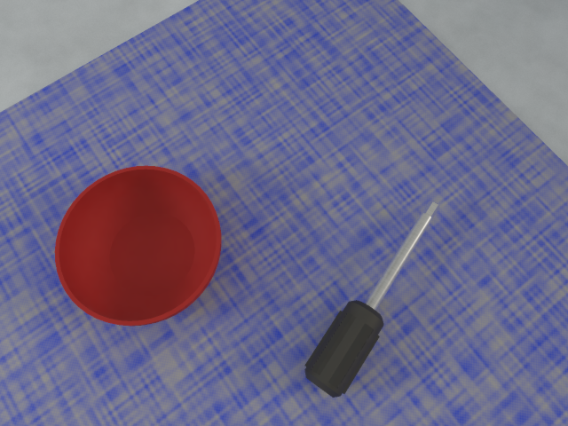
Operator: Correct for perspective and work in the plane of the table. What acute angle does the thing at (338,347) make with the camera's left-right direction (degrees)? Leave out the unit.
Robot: 55
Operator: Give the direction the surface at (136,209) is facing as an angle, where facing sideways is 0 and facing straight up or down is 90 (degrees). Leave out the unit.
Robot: 55
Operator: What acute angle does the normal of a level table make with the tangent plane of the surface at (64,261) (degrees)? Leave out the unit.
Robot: 6
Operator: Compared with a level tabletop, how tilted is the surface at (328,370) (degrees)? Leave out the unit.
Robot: 8
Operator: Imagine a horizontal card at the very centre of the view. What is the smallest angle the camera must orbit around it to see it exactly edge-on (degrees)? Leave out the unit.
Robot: 72
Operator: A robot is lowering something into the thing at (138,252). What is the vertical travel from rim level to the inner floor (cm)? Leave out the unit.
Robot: 3
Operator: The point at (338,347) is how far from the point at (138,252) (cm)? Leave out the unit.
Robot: 14
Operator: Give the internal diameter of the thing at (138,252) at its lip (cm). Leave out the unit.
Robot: 9
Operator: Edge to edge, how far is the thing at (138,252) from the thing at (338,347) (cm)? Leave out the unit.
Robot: 7
